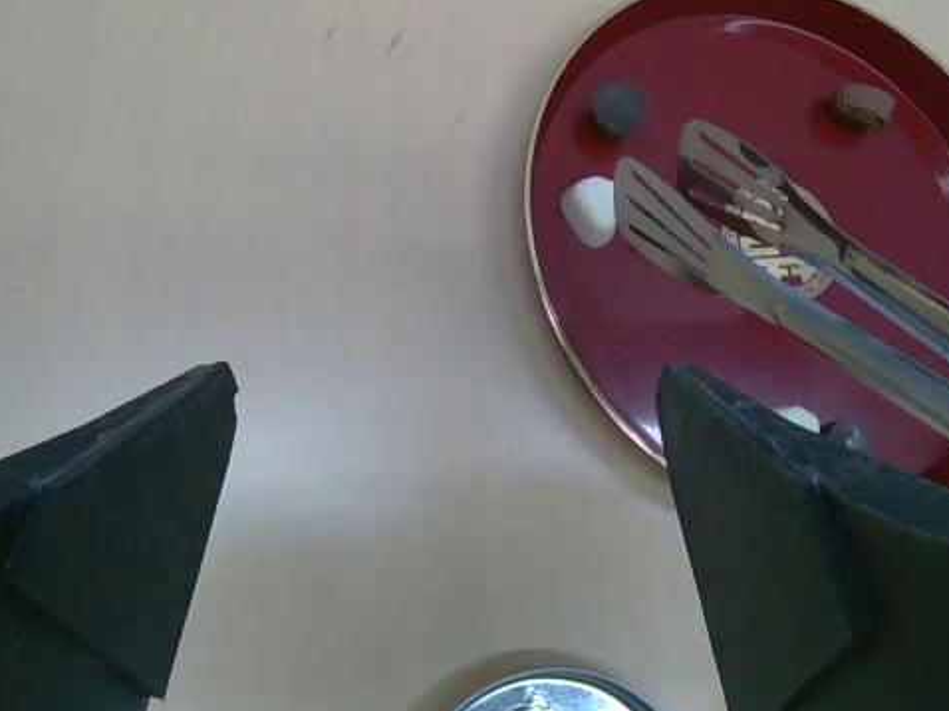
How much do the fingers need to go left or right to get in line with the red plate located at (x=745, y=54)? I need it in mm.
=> Right 163 mm.
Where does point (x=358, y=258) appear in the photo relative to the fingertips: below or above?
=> Above.
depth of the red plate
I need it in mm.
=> Roughly 447 mm.
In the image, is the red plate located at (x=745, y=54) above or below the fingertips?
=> Above.
